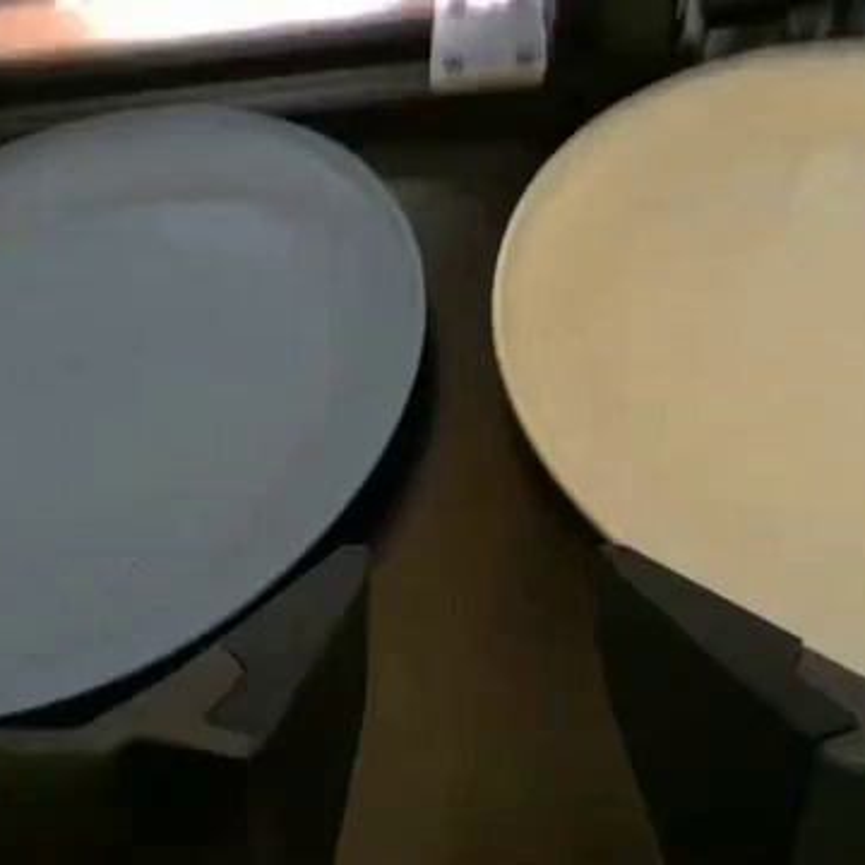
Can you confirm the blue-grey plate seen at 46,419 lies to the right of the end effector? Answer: no
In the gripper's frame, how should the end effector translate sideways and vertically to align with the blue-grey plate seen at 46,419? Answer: Move the gripper 13.9 cm to the left and 3.2 cm down.
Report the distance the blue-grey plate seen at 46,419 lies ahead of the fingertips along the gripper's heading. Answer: Looks like 16.5 cm.
